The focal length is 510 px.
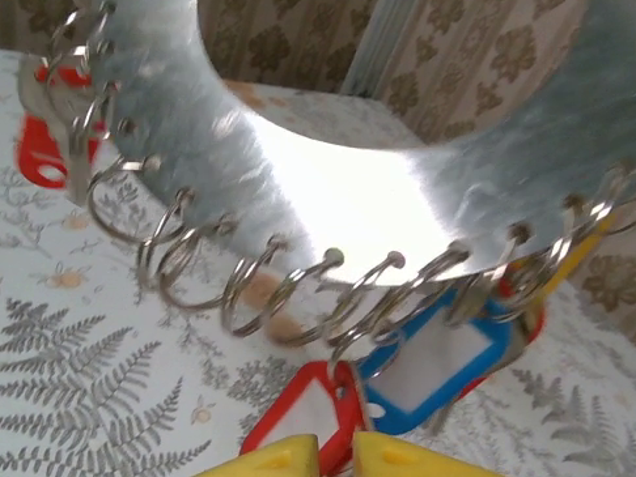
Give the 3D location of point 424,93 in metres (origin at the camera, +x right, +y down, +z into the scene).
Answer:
(0.164, -0.222, 0.789)

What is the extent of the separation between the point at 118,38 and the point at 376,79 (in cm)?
78.5

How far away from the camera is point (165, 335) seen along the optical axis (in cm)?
32.2

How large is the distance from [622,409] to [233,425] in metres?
0.348

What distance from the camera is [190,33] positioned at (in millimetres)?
117

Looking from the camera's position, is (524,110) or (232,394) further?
(232,394)

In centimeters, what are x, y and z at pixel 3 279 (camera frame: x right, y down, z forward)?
(-19.0, 2.5, 31.0)

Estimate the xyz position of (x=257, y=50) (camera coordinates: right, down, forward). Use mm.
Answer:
(-88, -272, 754)

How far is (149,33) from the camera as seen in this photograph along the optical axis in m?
0.119

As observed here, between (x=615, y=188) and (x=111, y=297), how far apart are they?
306 millimetres

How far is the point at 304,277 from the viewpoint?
0.315ft

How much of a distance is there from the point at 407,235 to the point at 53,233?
1.072 feet

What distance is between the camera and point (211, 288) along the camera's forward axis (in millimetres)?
368

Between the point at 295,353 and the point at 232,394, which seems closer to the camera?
the point at 232,394

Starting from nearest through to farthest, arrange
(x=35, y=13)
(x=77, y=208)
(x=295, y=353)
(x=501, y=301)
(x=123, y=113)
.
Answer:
1. (x=501, y=301)
2. (x=123, y=113)
3. (x=295, y=353)
4. (x=77, y=208)
5. (x=35, y=13)

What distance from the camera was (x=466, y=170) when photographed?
0.096 m

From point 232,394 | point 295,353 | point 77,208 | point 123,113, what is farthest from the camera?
point 77,208

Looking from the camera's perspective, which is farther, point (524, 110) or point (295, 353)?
point (295, 353)

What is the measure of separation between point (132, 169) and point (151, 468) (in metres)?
0.201

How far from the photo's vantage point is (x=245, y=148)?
106 mm

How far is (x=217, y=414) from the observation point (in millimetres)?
291

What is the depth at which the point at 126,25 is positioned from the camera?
0.121 metres

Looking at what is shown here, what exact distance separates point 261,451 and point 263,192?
48mm
